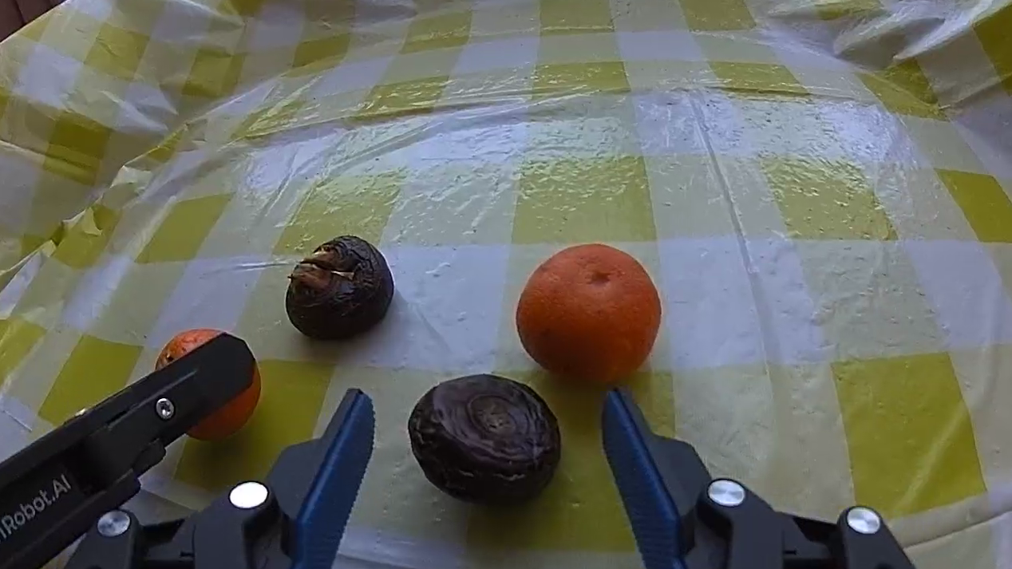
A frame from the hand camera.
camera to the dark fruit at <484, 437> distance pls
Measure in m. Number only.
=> 0.113
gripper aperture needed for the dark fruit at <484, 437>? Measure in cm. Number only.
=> 3.8
